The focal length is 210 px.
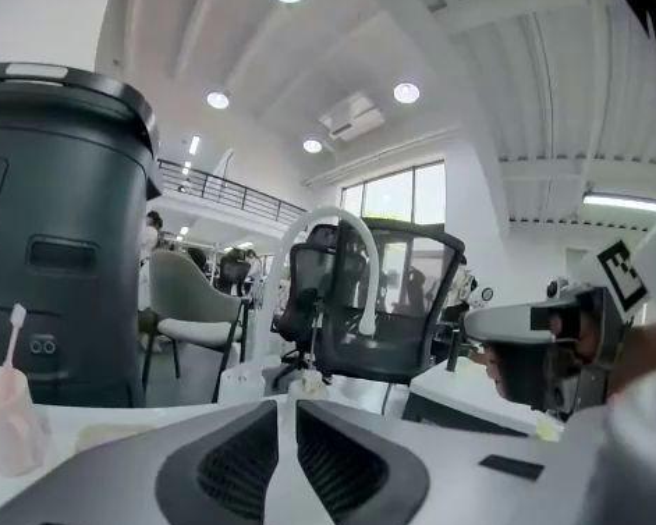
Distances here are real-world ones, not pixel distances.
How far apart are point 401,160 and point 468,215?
6.985 feet

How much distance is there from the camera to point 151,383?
32.73 inches

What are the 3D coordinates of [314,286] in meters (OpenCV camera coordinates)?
(-0.087, 0.150, 1.338)

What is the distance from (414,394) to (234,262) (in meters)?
2.57

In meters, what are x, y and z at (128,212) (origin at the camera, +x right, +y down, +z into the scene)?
(-0.376, -0.116, 0.301)

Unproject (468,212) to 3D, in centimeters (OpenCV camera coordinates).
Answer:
(282.7, -106.3, 400.9)

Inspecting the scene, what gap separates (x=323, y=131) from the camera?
227.61 inches

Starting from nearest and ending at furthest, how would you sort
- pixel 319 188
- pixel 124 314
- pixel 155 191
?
1. pixel 124 314
2. pixel 155 191
3. pixel 319 188

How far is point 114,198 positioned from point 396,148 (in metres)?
5.79

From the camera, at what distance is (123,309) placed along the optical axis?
0.28 metres

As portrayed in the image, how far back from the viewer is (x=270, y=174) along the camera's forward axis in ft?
20.94

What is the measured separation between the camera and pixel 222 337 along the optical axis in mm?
784

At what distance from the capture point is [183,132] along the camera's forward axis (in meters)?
4.44

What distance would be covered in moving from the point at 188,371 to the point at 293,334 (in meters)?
0.81

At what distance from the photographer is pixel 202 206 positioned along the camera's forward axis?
15.966 feet

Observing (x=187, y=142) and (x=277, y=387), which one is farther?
(x=187, y=142)

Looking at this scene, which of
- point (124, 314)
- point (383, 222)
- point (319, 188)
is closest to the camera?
point (124, 314)

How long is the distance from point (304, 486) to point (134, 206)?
1.814 feet

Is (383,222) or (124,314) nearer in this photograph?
(124,314)

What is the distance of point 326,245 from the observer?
1.29 meters

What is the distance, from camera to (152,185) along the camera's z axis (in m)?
0.37

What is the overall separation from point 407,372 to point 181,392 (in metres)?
1.19

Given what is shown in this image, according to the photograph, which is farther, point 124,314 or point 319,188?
point 319,188
